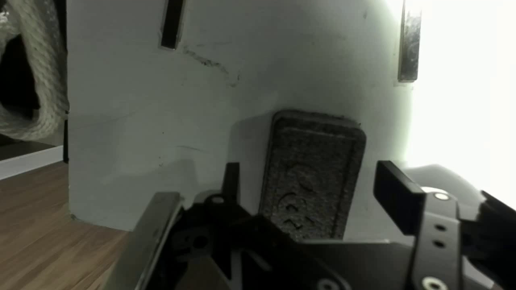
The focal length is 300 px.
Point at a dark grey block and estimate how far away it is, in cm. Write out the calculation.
Pixel: (317, 140)
Endpoints: (265, 169), (354, 185)
Size in pixels = sqrt((354 - 265)^2 + (185 - 169)^2) = 90 px
True size ≈ 5.2 cm
Depth = focal length * true size / size in pixels = 300 * 5.2 / 90 = 17.3 cm
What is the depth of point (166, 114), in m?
0.194
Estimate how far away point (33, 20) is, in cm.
19.2
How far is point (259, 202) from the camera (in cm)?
18.6
